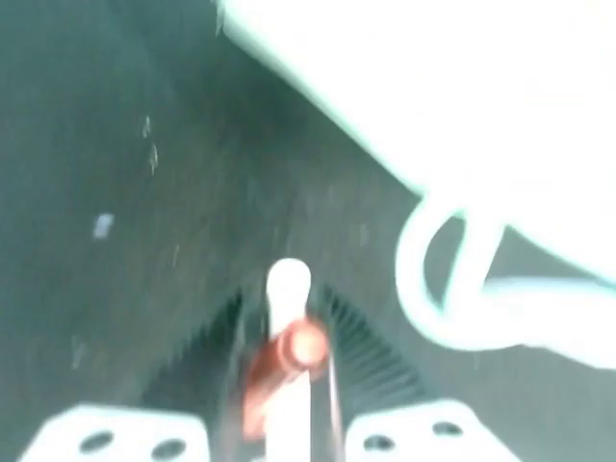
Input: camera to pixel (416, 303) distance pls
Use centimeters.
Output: 21.7 cm
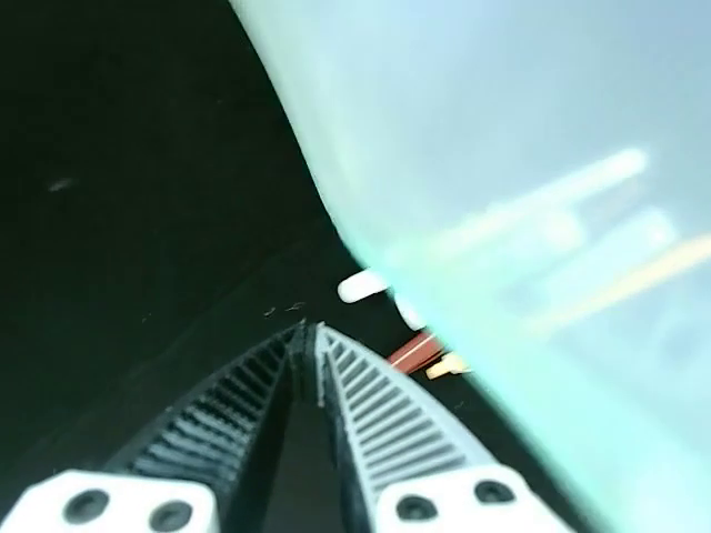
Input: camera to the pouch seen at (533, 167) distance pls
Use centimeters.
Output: 20.6 cm
